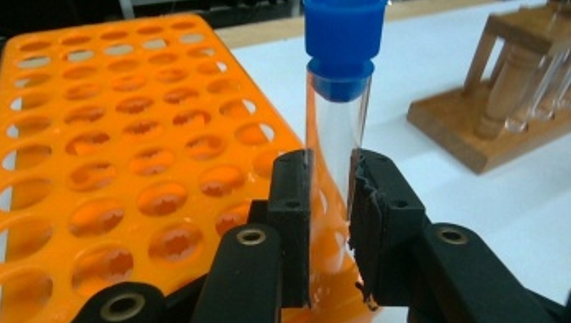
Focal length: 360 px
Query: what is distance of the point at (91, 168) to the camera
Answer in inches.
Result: 5.7 inches
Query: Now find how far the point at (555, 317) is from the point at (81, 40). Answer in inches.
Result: 10.7 inches
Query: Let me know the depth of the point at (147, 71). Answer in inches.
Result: 7.9 inches
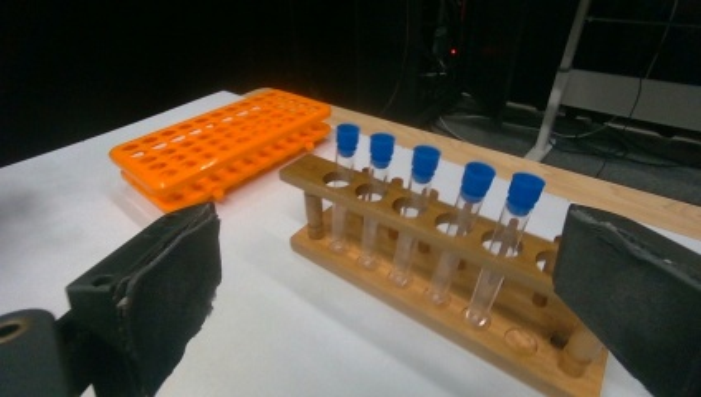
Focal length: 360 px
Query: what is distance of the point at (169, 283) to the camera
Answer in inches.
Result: 2.7 inches
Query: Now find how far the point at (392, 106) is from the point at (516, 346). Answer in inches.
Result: 60.2 inches
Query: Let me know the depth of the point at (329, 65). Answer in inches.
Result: 64.0 inches
